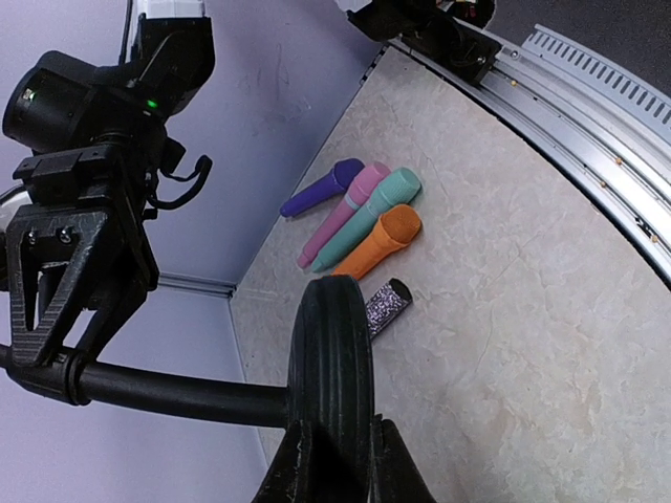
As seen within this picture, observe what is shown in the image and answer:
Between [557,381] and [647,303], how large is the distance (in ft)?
0.359

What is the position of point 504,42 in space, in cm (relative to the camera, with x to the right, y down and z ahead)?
(21.1, -26.4, 38.1)

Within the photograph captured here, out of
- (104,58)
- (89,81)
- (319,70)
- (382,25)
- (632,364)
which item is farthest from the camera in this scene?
(319,70)

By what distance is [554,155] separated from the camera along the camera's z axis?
1.063ft

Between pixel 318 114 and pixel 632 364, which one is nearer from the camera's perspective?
pixel 632 364

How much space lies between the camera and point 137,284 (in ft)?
0.602

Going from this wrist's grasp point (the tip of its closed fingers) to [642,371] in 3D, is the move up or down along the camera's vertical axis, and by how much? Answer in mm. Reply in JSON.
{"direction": "down", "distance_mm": 49}

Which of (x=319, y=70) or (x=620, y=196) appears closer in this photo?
(x=620, y=196)

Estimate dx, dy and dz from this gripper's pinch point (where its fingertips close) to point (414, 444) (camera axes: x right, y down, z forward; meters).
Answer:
(0.093, 0.181, 0.304)

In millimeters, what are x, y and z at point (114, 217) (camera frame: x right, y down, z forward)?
(-104, -16, 153)

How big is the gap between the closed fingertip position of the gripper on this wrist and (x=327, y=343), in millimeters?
27

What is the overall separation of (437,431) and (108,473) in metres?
0.566

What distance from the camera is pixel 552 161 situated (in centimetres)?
33.3

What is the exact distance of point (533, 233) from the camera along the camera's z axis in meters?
0.335

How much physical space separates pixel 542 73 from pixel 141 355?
86.2cm

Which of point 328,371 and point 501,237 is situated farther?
point 501,237

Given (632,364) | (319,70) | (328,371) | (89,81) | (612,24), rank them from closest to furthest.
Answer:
(328,371) → (89,81) → (632,364) → (612,24) → (319,70)

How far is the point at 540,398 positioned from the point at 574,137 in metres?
0.257

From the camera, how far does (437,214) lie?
1.446ft

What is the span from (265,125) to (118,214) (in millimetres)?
596

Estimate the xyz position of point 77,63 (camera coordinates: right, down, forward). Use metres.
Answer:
(-0.188, -0.137, 0.198)

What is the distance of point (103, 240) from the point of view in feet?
0.478

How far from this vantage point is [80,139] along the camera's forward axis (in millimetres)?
203

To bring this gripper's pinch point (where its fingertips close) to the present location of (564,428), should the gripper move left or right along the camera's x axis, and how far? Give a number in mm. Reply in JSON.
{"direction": "right", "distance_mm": 207}

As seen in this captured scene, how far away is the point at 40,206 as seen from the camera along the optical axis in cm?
14.7

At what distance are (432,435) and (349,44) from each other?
0.664 m

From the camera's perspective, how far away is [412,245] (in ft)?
1.528
